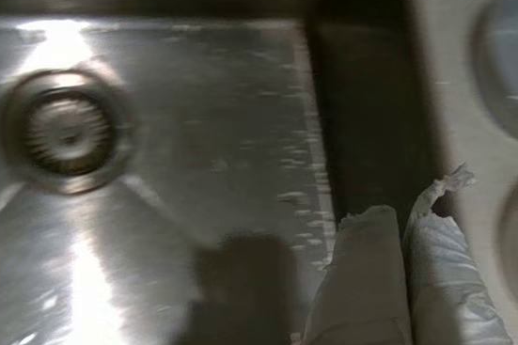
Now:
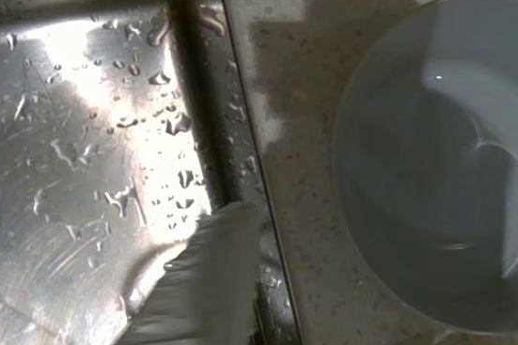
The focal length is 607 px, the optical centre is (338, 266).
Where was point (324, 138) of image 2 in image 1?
[454, 53]
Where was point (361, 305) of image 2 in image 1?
[476, 147]
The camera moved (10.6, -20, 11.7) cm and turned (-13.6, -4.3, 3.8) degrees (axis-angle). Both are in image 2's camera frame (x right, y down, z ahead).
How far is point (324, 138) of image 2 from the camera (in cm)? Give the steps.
Match in image 1: (454, 53)
Lens distortion: small
Without the rotation = (454, 53) rotated by (13.6, 4.3, -3.8) degrees = (498, -144)
Disparity in y = -144 - 138 = -282 px
Pixels from centre = -144 - 266 = -410 px
Depth = (focal length × move down - pixels from centre × move ahead) / disparity = (607 × (-20) - (-410) × 11.7) / (-282) = (-12140 - (-4797)) / (-282) = -7343 / (-282) = 26.0 cm
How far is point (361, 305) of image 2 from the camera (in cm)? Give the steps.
Match in image 1: (476, 147)
Lens distortion: small
Without the rotation = (476, 147) rotated by (13.6, 4.3, -3.8) degrees = (524, -29)
Disparity in y = -29 - 305 = -334 px
Pixels from centre = -29 - 266 = -295 px
Depth = (focal length × move down - pixels from centre × move ahead) / disparity = (607 × (-20) - (-295) × 11.7) / (-334) = (-12140 - (-3451.5)) / (-334) = -8688.5 / (-334) = 26.0 cm
